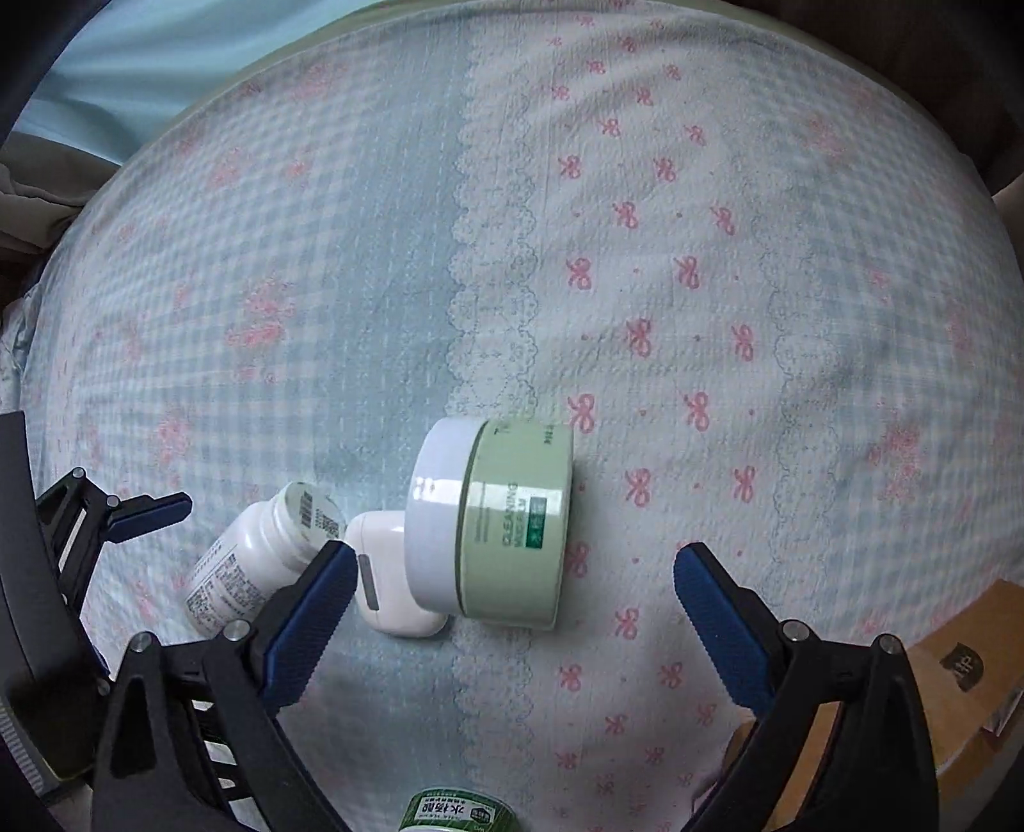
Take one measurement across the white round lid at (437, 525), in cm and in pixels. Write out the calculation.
True size ≈ 6.0 cm
Edges: (428, 609), (451, 417)
Size in the image = √((451 − 428)² + (609 − 417)²) = 193 px
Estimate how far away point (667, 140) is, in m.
0.150
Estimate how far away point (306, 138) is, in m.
0.176
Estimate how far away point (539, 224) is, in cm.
15.9
